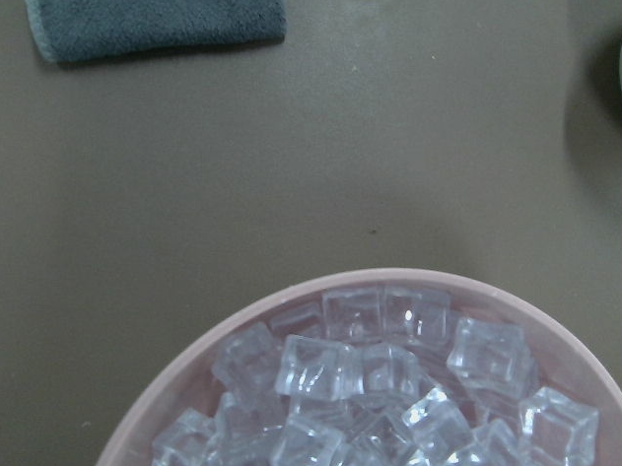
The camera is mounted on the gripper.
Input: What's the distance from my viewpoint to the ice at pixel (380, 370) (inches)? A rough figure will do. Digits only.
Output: 7
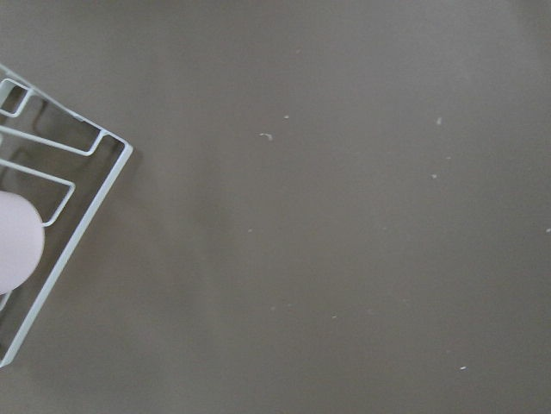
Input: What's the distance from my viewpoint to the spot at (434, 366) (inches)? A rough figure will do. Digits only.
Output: 13
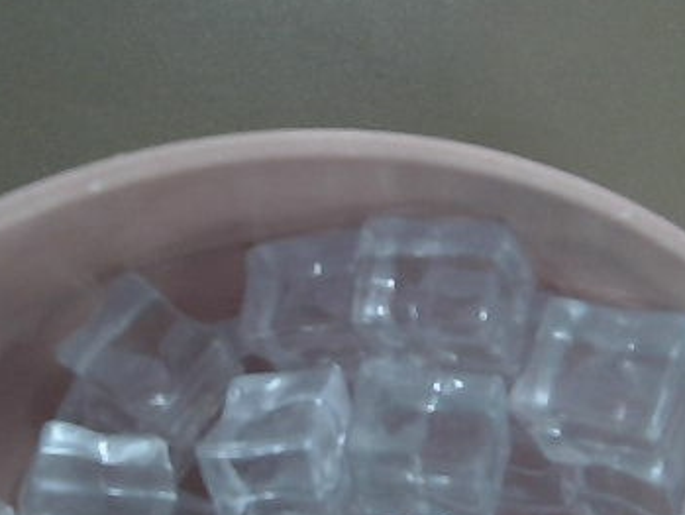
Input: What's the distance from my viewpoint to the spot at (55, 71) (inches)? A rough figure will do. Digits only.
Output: 8
